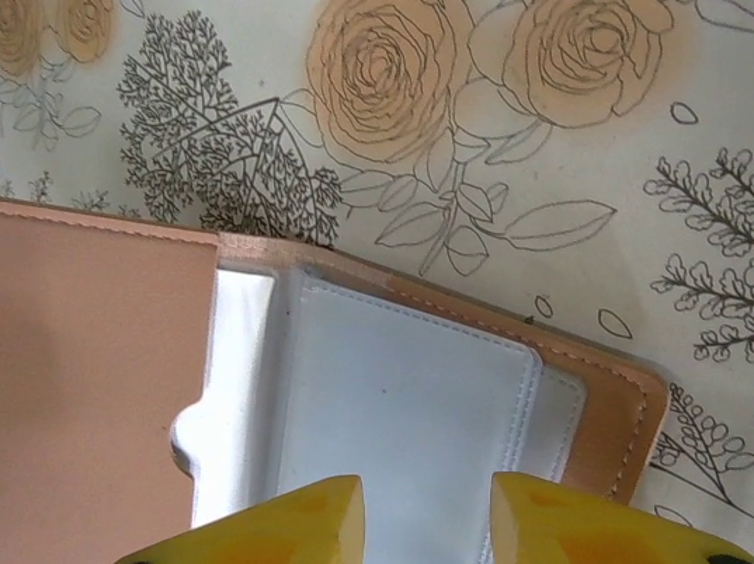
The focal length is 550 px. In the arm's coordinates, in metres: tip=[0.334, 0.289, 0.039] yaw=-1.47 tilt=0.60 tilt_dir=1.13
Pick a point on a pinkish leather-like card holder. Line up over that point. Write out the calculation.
Pinkish leather-like card holder: pixel (94, 376)
Going straight down, the gripper lands at: (476, 455)
Error right in the picture ≈ -0.087 m
Error up in the picture ≈ 0.012 m
Picture right, in the arm's axes = (cos(yaw), sin(yaw)) = (cos(-1.47), sin(-1.47)) = (0.101, -0.995)
Picture up, in the arm's axes = (-sin(yaw), cos(yaw)) = (0.995, 0.101)
Move = error right × picture right + error up × picture up = -0.087 × (0.101, -0.995) + 0.012 × (0.995, 0.101) = (0.003, 0.088) m
New position = tip + move = (0.334, 0.289) + (0.003, 0.088) = (0.337, 0.377) m
Length of the move = √(0.003² + 0.088²) = 0.088 m
Lined up before the move (within 0.02 m)? 0.088 ≥ 0.02, so no
